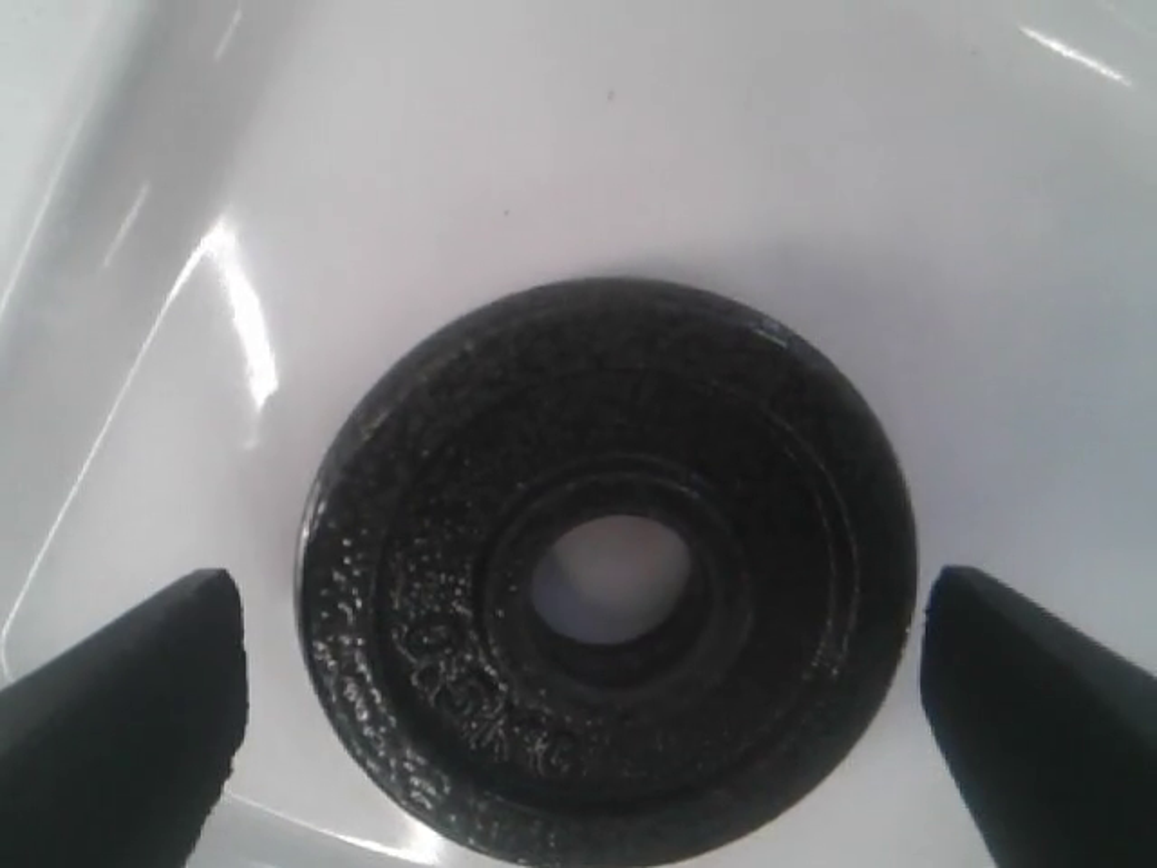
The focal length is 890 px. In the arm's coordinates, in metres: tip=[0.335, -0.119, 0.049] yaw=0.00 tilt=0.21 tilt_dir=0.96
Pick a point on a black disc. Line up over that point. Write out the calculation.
Black disc: at (568, 405)
Where the gripper would land: (569, 569)
Error right in the image ≈ -0.002 m
Error up in the image ≈ 0.029 m
Image right, in the arm's axes = (cos(yaw), sin(yaw)) = (cos(0.00), sin(0.00)) = (1.000, 0.000)
Image up, in the arm's axes = (-sin(yaw), cos(yaw)) = (0.000, 1.000)
Move = error right × image right + error up × image up = -0.002 × (1.000, 0.000) + 0.029 × (0.000, 1.000) = (-0.002, 0.029) m
Goal = tip + move = (0.335, -0.119) + (-0.002, 0.029) = (0.333, -0.090) m
Length of the move = √((-0.002)² + 0.029²) = 0.029 m
Lined up already (within 0.02 m)? 0.029 ≥ 0.02, so no
